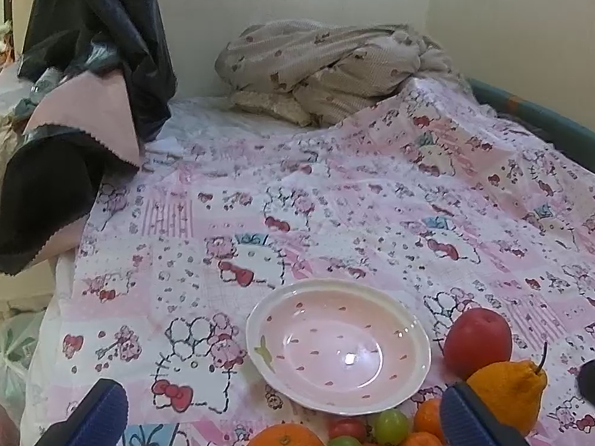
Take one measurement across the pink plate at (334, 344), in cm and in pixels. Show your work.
Actual span ≈ 20.0 cm
Edges: (246, 330), (429, 363)
Span in the image = √((429 - 246)² + (363 - 330)²) = 186 px
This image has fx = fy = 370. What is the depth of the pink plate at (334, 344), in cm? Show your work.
Depth = focal length × actual span / span in the image = 370 × 20.0 / 186 = 39.8 cm
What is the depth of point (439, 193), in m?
0.732
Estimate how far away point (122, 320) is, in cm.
39.9
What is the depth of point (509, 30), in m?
1.081
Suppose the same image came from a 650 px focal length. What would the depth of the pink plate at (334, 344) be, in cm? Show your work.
Depth = focal length × actual span / span in the image = 650 × 20.0 / 186 = 69.9 cm
